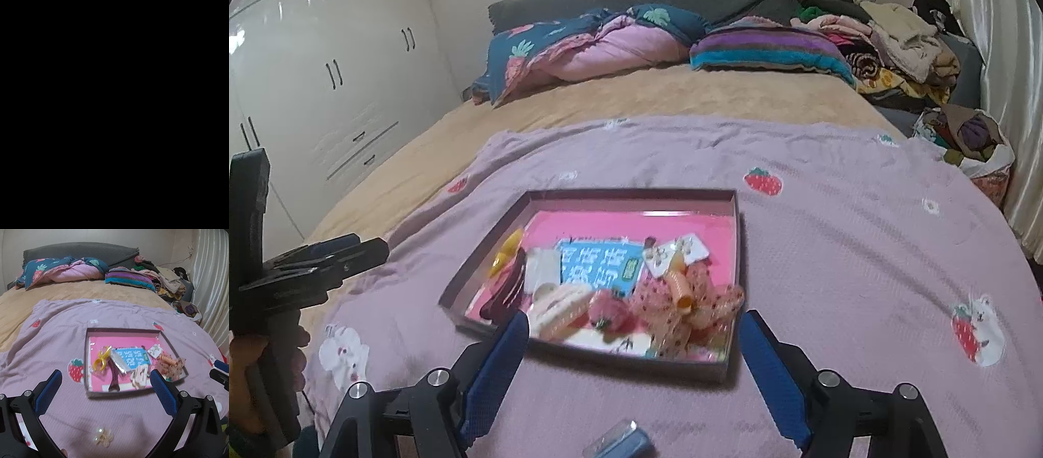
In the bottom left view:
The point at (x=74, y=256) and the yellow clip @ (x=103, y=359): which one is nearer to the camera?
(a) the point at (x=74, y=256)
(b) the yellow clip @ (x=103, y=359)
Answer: b
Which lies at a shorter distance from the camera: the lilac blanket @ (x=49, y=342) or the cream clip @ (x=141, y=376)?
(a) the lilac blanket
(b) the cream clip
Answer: b
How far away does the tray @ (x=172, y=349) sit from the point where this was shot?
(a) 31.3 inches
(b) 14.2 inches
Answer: b
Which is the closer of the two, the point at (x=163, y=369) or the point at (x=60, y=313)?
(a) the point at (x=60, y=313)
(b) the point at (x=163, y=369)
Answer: b
